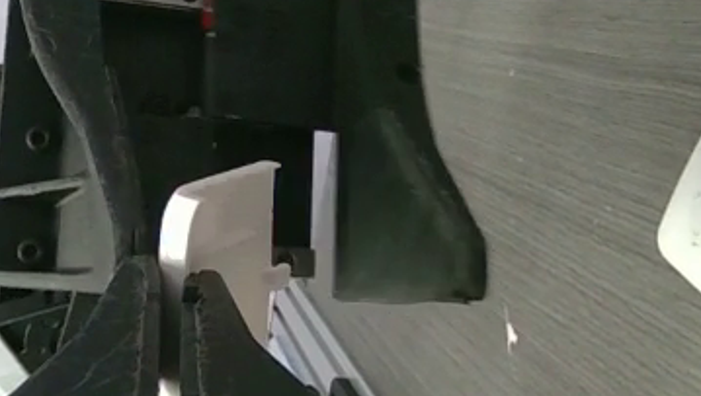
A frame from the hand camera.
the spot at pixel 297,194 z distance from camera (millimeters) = 266
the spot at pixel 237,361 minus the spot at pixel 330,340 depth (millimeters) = -559
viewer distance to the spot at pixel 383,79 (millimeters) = 232
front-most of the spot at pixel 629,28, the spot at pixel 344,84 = spot at pixel 344,84
